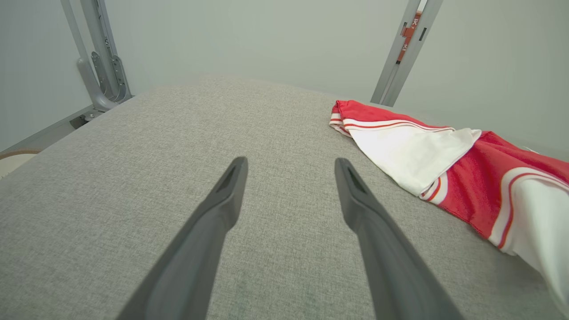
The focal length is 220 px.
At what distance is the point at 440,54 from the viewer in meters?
0.625

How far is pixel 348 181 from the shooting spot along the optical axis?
3.27 inches

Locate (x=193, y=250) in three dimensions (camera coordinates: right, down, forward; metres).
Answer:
(-0.027, 0.030, 0.065)

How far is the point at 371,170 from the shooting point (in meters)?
0.257

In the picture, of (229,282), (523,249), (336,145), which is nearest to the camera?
(229,282)

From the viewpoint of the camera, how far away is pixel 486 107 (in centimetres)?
68.4

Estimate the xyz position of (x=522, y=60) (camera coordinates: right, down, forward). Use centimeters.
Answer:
(69.0, -26.5, 58.9)

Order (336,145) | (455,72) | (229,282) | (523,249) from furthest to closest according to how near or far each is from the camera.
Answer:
(455,72)
(336,145)
(523,249)
(229,282)

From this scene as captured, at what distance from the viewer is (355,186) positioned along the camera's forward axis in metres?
0.082

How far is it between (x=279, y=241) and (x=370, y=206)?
129 millimetres

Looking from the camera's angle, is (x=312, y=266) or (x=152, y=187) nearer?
(x=312, y=266)

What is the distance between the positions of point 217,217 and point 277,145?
19.9cm

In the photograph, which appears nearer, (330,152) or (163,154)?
(163,154)

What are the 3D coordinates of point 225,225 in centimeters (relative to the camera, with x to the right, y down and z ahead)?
(-2.2, 2.8, 8.3)

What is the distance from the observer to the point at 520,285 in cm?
17.3

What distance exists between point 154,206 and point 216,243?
152mm

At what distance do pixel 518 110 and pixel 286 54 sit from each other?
776 millimetres

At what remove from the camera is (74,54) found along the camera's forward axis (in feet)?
2.226

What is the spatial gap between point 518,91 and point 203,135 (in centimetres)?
91.9

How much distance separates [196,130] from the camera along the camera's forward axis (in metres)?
0.283

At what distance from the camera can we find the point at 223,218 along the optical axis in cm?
8.1

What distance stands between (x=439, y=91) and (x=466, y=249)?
0.654 meters

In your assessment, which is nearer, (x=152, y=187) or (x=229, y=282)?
(x=229, y=282)
